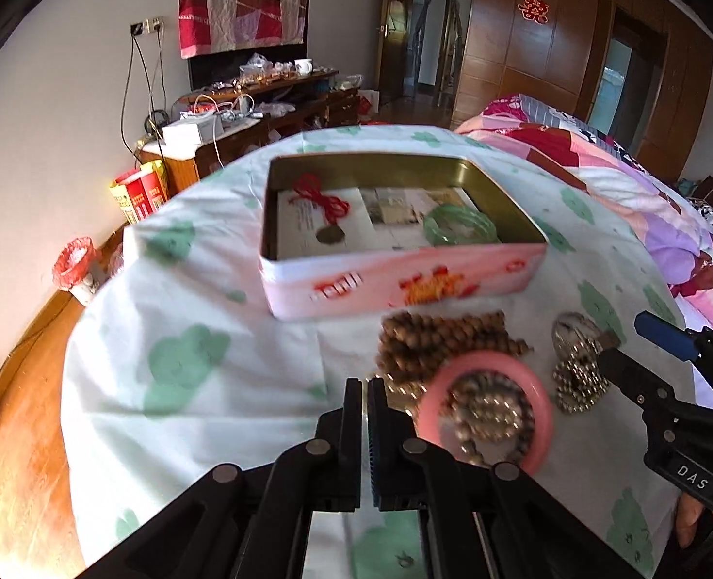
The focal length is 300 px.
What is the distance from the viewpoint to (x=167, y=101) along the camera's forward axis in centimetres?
99.0

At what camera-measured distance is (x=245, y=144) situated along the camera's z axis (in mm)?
1119

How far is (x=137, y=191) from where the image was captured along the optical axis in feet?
3.06

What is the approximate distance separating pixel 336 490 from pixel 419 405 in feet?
0.25

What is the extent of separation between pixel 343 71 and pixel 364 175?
2.53 meters

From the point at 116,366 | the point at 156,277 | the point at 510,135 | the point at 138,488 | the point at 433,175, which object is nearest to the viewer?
the point at 138,488

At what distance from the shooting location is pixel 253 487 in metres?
0.06

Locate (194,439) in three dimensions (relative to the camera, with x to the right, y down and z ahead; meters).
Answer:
(-0.076, 0.068, 0.111)

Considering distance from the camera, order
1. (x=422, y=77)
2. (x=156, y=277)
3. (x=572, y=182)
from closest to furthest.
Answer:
1. (x=156, y=277)
2. (x=572, y=182)
3. (x=422, y=77)

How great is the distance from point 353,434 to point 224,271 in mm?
156

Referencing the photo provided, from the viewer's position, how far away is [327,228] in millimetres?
241

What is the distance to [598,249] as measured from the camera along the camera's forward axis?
10.18 inches

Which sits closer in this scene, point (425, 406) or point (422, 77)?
point (425, 406)

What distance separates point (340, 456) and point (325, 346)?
0.10 metres

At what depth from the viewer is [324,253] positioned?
0.22 meters

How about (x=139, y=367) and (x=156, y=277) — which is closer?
(x=139, y=367)

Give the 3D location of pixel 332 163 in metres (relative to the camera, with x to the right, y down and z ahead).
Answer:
(-0.022, -0.116, 0.258)

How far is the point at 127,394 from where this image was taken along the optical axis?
0.12 meters

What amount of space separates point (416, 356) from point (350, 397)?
0.05 m

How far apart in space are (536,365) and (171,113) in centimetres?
163.3

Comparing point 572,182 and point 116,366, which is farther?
point 572,182

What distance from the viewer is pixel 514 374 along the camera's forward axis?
14.0cm

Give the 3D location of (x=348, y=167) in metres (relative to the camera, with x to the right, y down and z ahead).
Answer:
(-0.008, -0.116, 0.265)
